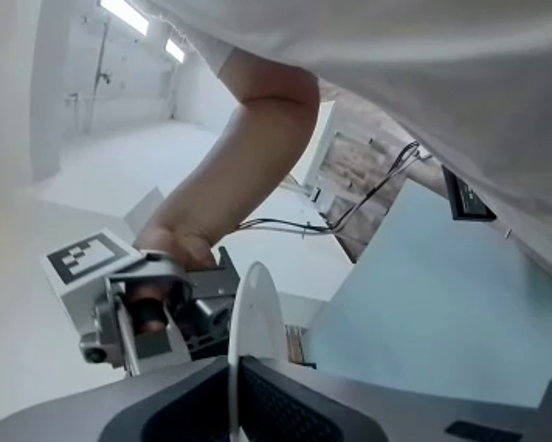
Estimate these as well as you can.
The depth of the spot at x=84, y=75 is 185.1 cm.
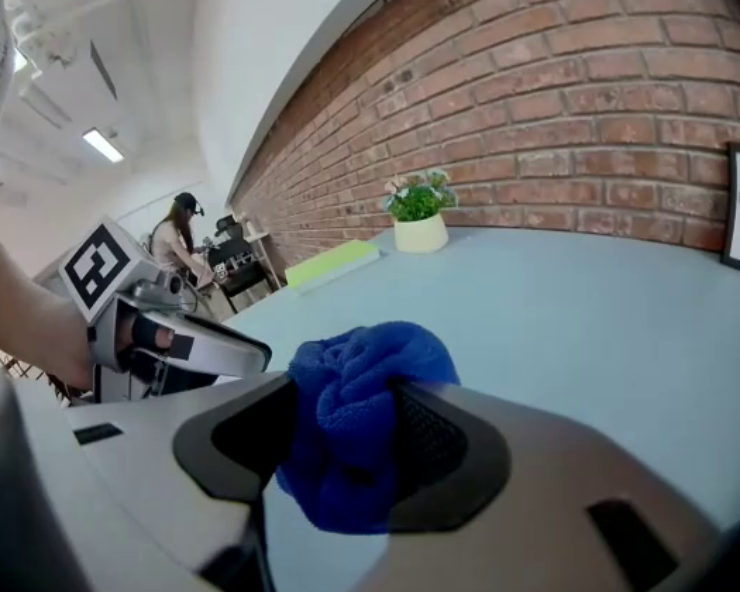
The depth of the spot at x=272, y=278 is 253.7 cm.
